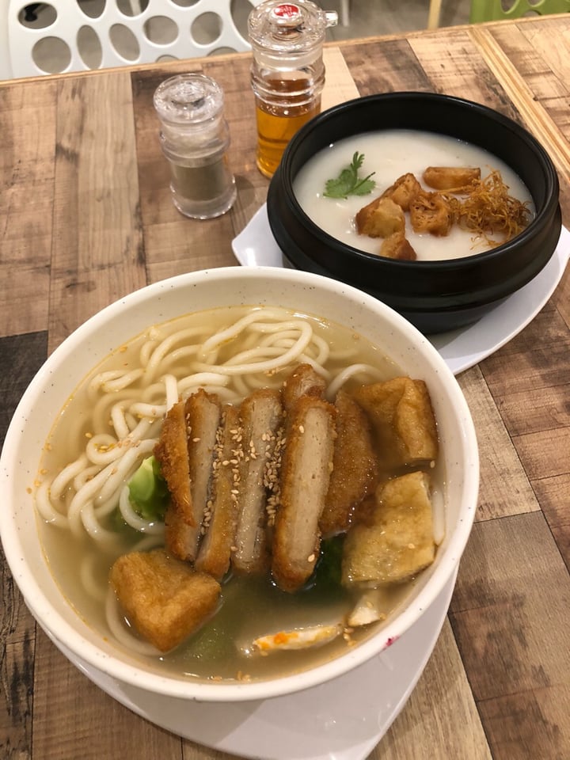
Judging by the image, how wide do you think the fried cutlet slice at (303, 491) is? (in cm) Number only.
2.0
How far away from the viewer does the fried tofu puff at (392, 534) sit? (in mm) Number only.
391
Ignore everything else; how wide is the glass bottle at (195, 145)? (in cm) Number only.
4.1
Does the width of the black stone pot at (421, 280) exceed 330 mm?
no
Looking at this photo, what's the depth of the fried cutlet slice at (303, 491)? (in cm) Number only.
40.3
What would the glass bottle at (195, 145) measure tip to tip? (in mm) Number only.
90
